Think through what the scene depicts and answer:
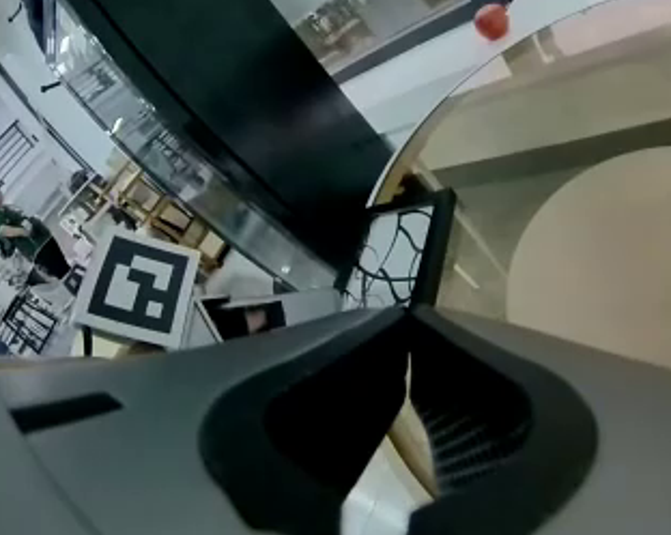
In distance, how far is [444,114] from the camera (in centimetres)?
40.6

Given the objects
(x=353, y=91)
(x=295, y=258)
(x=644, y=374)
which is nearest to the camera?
(x=644, y=374)

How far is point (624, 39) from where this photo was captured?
10.19 inches

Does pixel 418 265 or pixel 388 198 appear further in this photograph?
pixel 388 198

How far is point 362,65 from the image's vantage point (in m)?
0.97

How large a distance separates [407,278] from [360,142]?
0.62 meters

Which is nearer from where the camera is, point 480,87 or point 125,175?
point 480,87

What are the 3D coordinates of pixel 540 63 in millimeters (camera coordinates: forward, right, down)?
(346, 299, -287)

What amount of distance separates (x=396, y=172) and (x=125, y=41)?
1.695ft

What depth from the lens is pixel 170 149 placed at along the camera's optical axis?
62.2cm

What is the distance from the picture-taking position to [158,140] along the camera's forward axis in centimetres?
62.3

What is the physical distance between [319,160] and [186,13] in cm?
41.6

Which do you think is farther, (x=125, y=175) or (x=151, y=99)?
(x=125, y=175)

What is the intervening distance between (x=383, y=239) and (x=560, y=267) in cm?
29.6

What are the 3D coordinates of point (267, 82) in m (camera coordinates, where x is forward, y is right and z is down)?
(0.624, -0.162, -0.376)

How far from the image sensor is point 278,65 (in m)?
0.63

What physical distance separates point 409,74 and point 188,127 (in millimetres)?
539

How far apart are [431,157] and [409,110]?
14.33 inches

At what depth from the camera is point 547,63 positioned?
0.34 metres

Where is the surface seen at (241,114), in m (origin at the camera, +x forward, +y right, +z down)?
(0.597, -0.195, -0.283)

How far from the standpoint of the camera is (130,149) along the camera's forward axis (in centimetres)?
75.0

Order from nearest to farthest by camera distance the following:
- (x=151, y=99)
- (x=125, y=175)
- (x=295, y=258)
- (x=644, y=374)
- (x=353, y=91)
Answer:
(x=644, y=374) → (x=151, y=99) → (x=295, y=258) → (x=353, y=91) → (x=125, y=175)

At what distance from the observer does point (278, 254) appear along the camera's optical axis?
82.9cm
